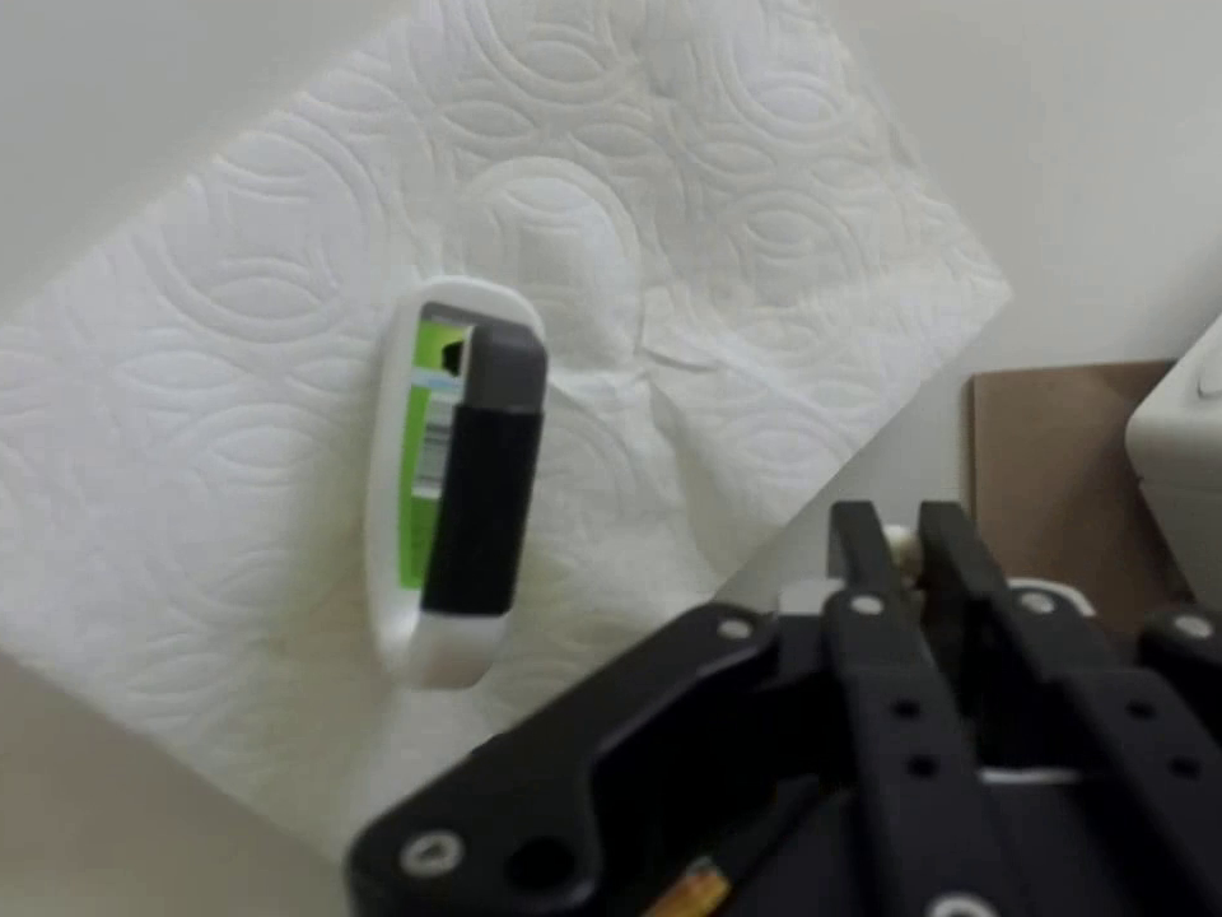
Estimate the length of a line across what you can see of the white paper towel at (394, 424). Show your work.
Physical size: about 27.4 cm
Opposite edges: (56, 679), (860, 75)
Size in pixels = sqrt((860 - 56)^2 + (679 - 75)^2) = 1006 px
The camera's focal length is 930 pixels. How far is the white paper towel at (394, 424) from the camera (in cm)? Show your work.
Depth = focal length * physical size / size in pixels = 930 * 27.4 / 1006 = 25.3 cm
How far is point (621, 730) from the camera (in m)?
0.100
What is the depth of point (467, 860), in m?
0.083
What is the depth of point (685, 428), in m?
0.278
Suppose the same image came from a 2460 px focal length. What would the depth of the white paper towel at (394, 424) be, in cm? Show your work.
Depth = focal length * physical size / size in pixels = 2460 * 27.4 / 1006 = 67.0 cm
